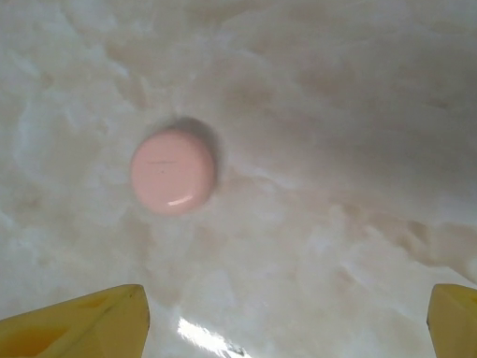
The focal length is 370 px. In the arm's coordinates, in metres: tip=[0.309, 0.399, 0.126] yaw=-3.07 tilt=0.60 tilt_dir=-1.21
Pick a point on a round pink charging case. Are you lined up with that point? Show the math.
Round pink charging case: at (172, 172)
Where the gripper would land if it went straight down: (325, 252)
Offset right in the image ≈ -0.081 m
Offset up in the image ≈ 0.044 m
Image right, in the arm's axes = (cos(yaw), sin(yaw)) = (cos(-3.07), sin(-3.07)) = (-0.997, -0.072)
Image up, in the arm's axes = (-sin(yaw), cos(yaw)) = (0.072, -0.997)
Move = offset right × image right + offset up × image up = -0.081 × (-0.997, -0.072) + 0.044 × (0.072, -0.997) = (0.084, -0.038) m
Target = tip + move = (0.309, 0.399) + (0.084, -0.038) = (0.393, 0.361) m
Length of the move = √(0.084² + (-0.038)²) = 0.092 m
Lined up (within 0.02 m)? 0.092 ≥ 0.02, so no
